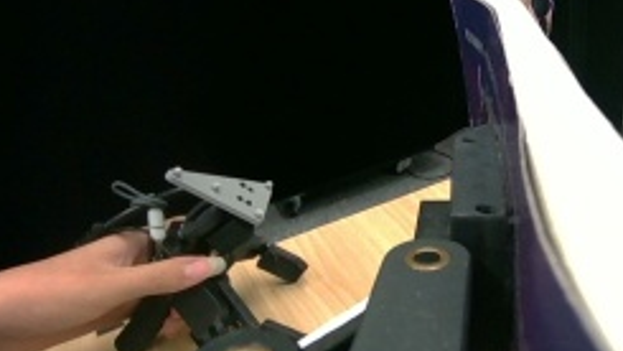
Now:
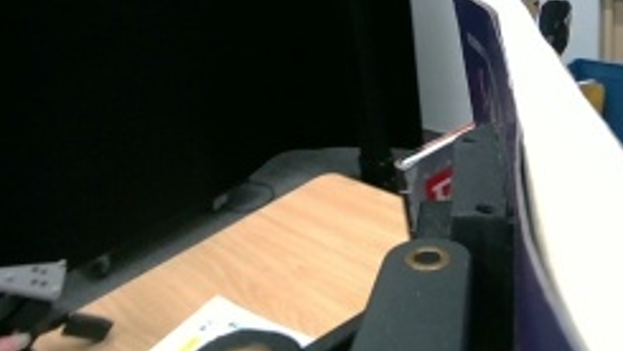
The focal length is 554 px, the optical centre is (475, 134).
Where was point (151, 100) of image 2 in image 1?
[360, 51]
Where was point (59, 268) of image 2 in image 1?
[266, 189]
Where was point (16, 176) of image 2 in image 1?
[239, 105]
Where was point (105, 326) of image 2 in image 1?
[300, 267]
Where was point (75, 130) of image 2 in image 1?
[292, 70]
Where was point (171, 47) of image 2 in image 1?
[387, 0]
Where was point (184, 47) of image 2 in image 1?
[398, 2]
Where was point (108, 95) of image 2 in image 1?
[324, 40]
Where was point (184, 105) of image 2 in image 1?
[389, 61]
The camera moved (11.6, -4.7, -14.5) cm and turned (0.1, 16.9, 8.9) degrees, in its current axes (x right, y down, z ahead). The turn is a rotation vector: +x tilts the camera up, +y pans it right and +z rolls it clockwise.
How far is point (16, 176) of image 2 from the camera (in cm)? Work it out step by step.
In image 1: (239, 105)
Lens distortion: small
Without the rotation = (239, 105) rotated by (-0.1, -16.9, -8.9) degrees = (9, 159)
Disparity in y = 159 - 176 = -17 px
Pixels from centre = 159 - 134 = 25 px
Depth = (focal length · move down - pixels from centre · move ahead) / disparity = (554 · (-4.7) - 25 · (-14.5)) / (-17) = (-2603.8 - (-362.5)) / (-17) = -2241.3 / (-17) = 131.8 cm
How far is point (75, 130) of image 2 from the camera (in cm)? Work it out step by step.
In image 1: (292, 70)
Lens distortion: small
Without the rotation = (292, 70) rotated by (-0.1, -16.9, -8.9) degrees = (76, 109)
Disparity in y = 109 - 130 = -21 px
Pixels from centre = 109 - 134 = -25 px
Depth = (focal length · move down - pixels from centre · move ahead) / disparity = (554 · (-4.7) - (-25) · (-14.5)) / (-21) = (-2603.8 - 362.5) / (-21) = -2966.3 / (-21) = 141.3 cm
